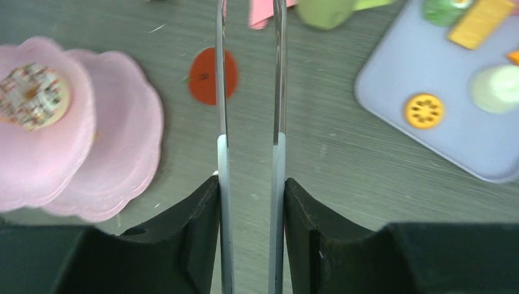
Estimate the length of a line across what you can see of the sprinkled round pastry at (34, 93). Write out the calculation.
Real span ≈ 7.2 cm
Opposite edges: (34, 63), (34, 128)
Span in pixels = 128 − 63 = 65 px
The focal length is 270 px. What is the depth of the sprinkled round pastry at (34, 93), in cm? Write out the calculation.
Distance from the camera = focal length × real span ÷ span in pixels = 270 × 7.2 ÷ 65 = 29.9 cm
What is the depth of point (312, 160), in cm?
36.4
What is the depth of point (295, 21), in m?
0.37
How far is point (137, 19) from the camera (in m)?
0.41
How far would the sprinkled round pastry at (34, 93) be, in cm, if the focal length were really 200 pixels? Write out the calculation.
Distance from the camera = focal length × real span ÷ span in pixels = 200 × 7.2 ÷ 65 = 22.2 cm
